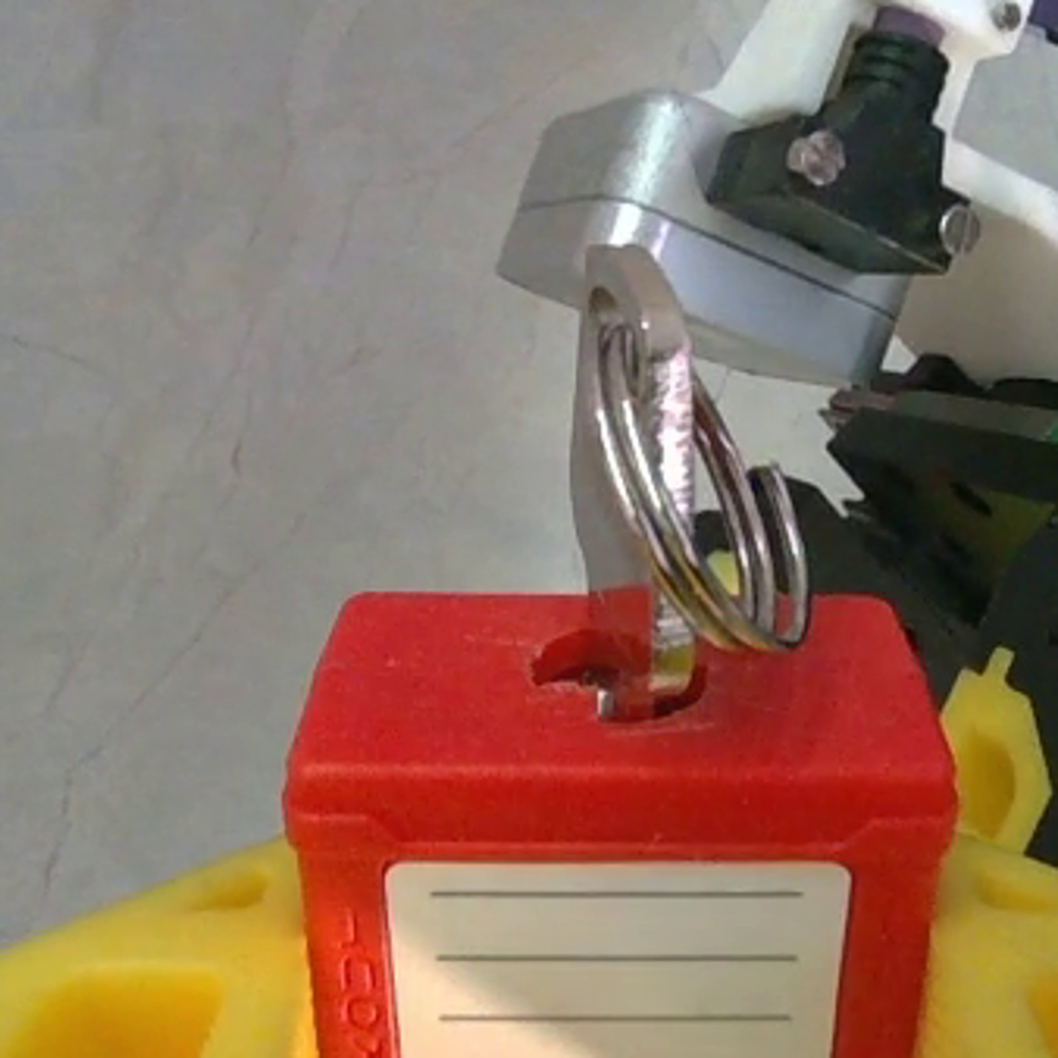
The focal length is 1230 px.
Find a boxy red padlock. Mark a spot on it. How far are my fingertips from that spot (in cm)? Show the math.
Where the fingertips would meet: pixel (618, 910), depth ≈ 9.3 cm
Boxy red padlock: pixel (615, 950), depth ≈ 7.0 cm
Forward = object depth - fingertip depth = 7.0 - 9.3 = -2.3 cm
Right of the fingertips ≈ 0.0 cm
Down from the fingertips ≈ -0.6 cm
Distance = sqrt(forward^2 + right^2 + down^2) = sqrt((-2.3)^2 + 0.0^2 + (-0.6)^2) = 2.4 cm
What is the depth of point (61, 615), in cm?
32.0
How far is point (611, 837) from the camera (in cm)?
6.7
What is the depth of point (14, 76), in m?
0.396
